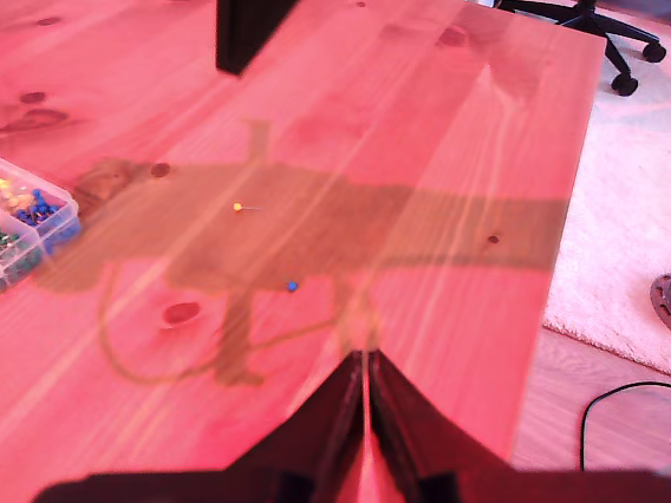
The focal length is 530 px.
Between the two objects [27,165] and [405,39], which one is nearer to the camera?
[27,165]

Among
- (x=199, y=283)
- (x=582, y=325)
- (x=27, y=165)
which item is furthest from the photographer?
(x=582, y=325)

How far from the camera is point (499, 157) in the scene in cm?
34.4

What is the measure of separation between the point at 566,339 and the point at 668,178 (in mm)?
708

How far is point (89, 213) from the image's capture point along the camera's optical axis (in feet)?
0.908

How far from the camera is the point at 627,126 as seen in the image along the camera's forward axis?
161.4 cm

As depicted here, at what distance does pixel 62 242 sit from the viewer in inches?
10.17

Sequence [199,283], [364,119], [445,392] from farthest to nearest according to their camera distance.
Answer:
[364,119]
[199,283]
[445,392]

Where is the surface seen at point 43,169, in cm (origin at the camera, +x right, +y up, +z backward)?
(-15.9, 4.5, -29.6)

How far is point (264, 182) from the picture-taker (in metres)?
0.305

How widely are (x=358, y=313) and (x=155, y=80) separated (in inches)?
9.06

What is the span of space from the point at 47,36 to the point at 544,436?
35.25 inches

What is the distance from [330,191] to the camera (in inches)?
12.03

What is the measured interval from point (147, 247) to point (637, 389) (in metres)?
1.005

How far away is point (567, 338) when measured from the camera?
1.050 m

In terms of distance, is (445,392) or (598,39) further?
(598,39)

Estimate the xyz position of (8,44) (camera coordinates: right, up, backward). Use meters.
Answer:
(-0.230, 0.146, -0.383)

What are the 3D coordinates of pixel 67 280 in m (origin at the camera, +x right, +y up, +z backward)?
(-0.121, -0.013, -0.247)

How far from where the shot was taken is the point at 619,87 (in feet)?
5.861

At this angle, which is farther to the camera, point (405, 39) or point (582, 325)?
point (582, 325)

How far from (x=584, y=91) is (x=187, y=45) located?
0.306 metres

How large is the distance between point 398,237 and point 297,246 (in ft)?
0.180

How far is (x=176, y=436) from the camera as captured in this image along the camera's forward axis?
20.2 centimetres
